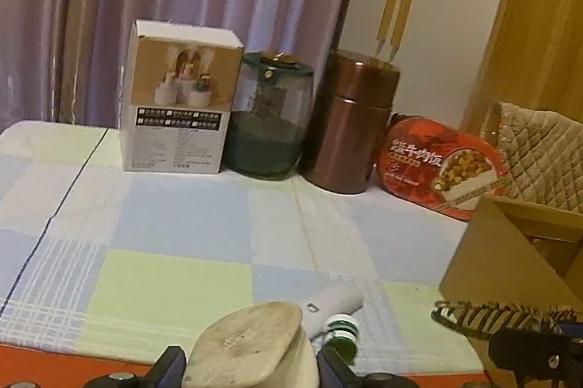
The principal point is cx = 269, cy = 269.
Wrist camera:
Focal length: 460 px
**Output the position of the brown canister relative to the camera: x, y, z in cm, axes x right, y up, z backward.**
(13.4, 19.4, -58.5)

